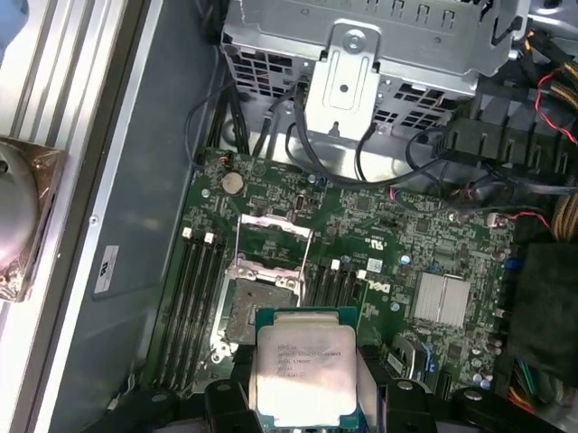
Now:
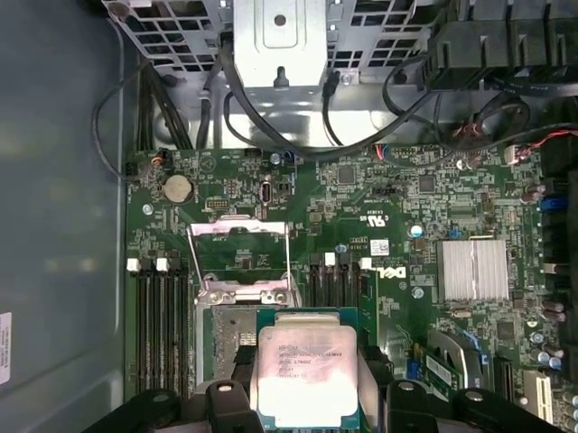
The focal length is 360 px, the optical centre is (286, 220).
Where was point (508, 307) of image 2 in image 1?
[461, 334]
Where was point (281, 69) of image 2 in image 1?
[336, 123]
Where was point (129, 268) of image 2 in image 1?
[184, 234]
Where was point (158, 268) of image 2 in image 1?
[205, 240]
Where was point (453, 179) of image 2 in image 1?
[443, 227]
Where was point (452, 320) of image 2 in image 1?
[415, 334]
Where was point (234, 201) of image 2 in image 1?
[272, 203]
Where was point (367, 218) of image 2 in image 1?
[370, 241]
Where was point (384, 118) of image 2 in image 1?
[402, 167]
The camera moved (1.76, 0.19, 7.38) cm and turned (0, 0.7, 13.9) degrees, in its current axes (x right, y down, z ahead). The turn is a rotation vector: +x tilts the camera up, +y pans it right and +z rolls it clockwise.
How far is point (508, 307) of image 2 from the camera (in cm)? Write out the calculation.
Match in image 1: (461, 334)
Lens distortion: small
Without the rotation = (461, 334) rotated by (0, -0.7, -13.9) degrees = (478, 289)
Disparity in x = 478 - 508 = -30 px
Pixels from centre = 478 - 286 = 192 px
Depth = (focal length * move right - pixels from centre * move ahead) / disparity = (360 * 1.76 - 192 * 7.38) / (-30) = (633.6 - 1416.96) / (-30) = -783.36 / (-30) = 26.1 cm
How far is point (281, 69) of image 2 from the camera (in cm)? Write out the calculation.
Match in image 1: (336, 123)
Lens distortion: small
Without the rotation = (336, 123) rotated by (0, -0.7, -13.9) degrees = (307, 114)
Disparity in y = 114 - 69 = 45 px
Pixels from centre = 114 - 220 = -106 px
Depth = (focal length * move down - pixels from centre * move ahead) / disparity = (360 * 0.19 - (-106) * 7.38) / 45 = (68.4 - (-782.28)) / 45 = 850.68 / 45 = 18.9 cm
